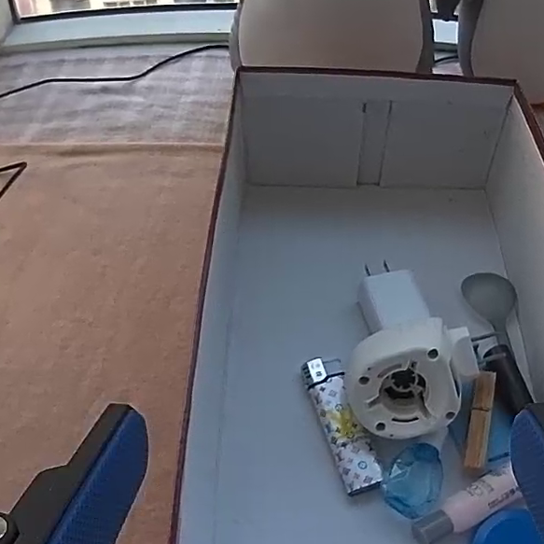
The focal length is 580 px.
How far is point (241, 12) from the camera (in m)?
0.454
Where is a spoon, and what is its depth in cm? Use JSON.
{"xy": [491, 300], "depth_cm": 36.3}
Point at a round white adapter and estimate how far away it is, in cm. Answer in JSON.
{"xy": [404, 389], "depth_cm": 30.1}
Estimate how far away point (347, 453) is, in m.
0.290
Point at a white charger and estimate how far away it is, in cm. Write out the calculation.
Pixel: (395, 298)
Endpoints: (361, 307), (420, 290)
Span in pixels = √((420 − 361)² + (307 − 290)²) = 61 px
Actual span ≈ 3.7 cm
Distance from the camera = focal length × actual span / span in pixels = 580 × 3.7 / 61 = 35.2 cm
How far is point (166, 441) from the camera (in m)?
0.298
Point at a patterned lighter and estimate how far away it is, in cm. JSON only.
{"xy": [339, 431], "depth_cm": 29.7}
